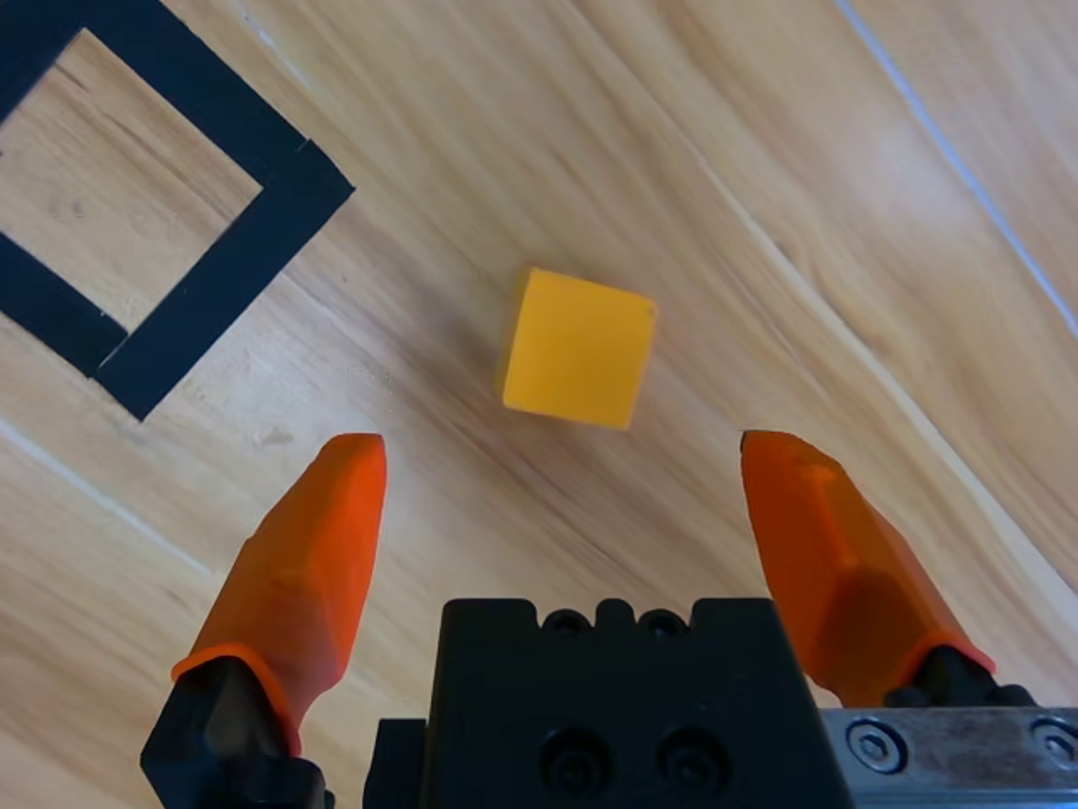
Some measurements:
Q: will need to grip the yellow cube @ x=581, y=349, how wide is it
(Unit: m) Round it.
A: 0.04m.
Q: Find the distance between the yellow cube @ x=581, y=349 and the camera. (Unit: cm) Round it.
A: 19cm.
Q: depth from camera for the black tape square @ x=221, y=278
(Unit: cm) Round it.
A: 21cm.
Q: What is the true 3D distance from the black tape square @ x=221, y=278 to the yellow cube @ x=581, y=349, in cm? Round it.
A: 12cm.
